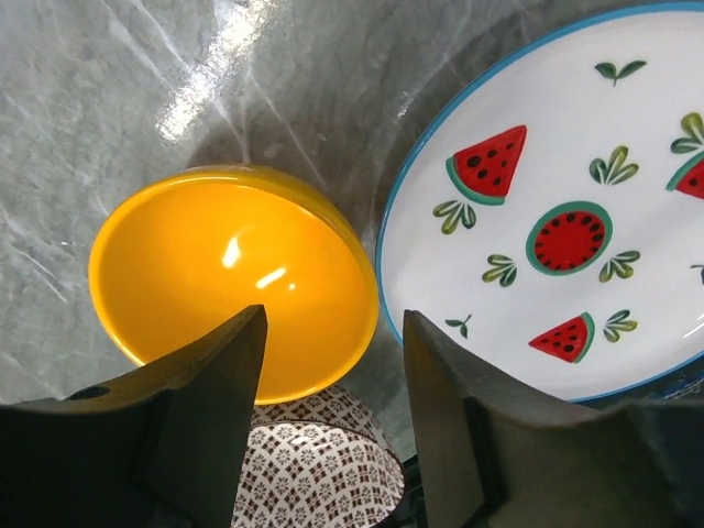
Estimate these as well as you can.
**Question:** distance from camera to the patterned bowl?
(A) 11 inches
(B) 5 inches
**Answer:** (A) 11 inches

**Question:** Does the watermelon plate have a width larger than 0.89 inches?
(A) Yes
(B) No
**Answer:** (A) Yes

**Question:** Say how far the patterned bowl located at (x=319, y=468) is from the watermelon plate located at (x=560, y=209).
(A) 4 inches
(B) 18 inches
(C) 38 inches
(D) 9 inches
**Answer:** (D) 9 inches

